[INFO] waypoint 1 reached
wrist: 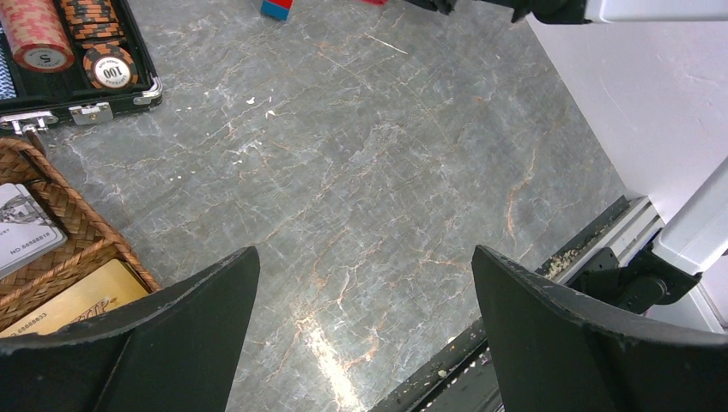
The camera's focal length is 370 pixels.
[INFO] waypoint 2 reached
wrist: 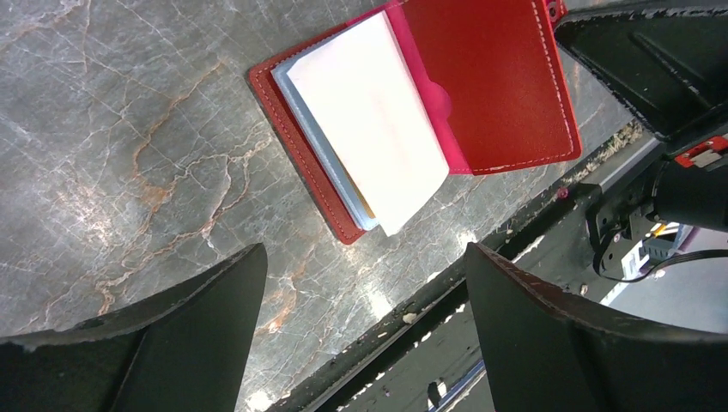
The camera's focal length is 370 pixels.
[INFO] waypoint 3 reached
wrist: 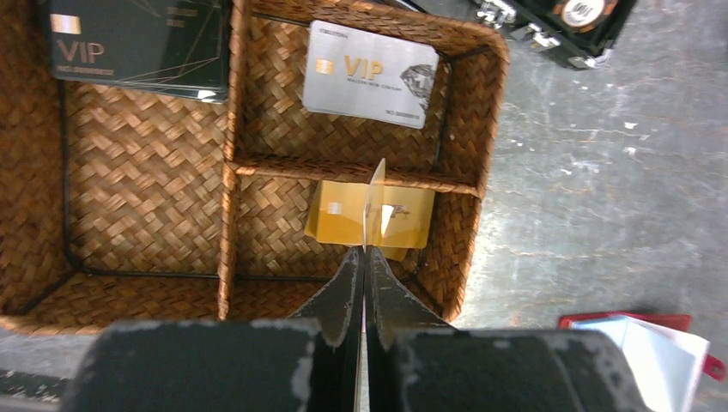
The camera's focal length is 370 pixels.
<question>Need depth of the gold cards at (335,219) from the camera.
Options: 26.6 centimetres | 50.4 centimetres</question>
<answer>26.6 centimetres</answer>
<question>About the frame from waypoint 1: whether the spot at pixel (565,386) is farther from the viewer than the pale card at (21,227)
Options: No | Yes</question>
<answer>No</answer>
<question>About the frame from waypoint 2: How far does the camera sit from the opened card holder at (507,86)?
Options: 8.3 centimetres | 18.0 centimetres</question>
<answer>18.0 centimetres</answer>
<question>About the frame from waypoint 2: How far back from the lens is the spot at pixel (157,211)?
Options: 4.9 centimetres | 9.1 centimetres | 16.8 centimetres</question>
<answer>16.8 centimetres</answer>
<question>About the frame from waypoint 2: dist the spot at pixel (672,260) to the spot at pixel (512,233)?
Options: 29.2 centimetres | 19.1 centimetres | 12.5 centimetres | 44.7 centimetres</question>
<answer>19.1 centimetres</answer>
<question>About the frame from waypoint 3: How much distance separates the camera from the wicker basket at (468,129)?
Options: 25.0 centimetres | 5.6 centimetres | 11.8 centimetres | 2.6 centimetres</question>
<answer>25.0 centimetres</answer>
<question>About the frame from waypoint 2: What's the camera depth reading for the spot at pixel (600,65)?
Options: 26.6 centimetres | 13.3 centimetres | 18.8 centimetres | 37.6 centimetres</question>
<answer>18.8 centimetres</answer>
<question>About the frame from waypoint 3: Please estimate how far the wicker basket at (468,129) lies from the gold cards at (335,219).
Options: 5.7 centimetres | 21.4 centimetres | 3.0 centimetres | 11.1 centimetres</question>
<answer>11.1 centimetres</answer>
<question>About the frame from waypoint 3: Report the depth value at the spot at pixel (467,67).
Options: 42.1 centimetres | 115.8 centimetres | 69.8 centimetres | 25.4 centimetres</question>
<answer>25.4 centimetres</answer>
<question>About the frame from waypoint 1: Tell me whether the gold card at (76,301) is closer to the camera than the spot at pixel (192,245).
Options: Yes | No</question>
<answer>Yes</answer>
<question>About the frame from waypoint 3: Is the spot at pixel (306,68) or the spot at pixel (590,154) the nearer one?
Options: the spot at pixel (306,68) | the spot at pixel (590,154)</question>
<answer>the spot at pixel (306,68)</answer>
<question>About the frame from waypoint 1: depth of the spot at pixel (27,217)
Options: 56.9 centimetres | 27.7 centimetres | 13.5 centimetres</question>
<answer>27.7 centimetres</answer>
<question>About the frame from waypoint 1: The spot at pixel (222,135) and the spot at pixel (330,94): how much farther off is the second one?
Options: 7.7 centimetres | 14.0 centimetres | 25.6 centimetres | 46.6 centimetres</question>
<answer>7.7 centimetres</answer>
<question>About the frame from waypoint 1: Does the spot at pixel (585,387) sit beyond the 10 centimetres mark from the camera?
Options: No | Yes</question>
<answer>No</answer>
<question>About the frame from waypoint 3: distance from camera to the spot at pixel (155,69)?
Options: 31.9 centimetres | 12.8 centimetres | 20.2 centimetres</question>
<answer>20.2 centimetres</answer>
